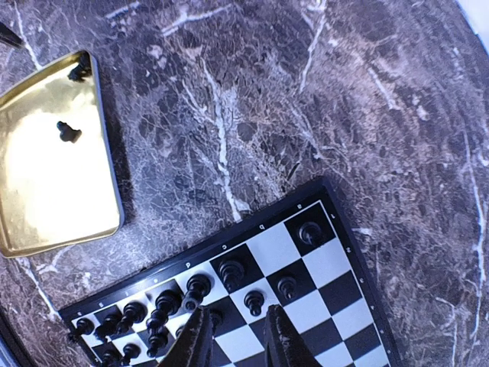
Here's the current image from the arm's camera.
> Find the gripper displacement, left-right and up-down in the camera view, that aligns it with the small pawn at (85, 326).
left: 5.5 inches; down: 4.4 inches
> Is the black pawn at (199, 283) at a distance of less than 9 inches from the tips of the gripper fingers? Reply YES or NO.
YES
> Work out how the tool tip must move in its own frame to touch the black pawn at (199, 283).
left: 1.1 inches; down: 2.3 inches; forward: 2.8 inches
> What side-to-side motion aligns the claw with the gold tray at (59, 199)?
left: 6.6 inches
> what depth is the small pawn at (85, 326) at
around 7.4 inches
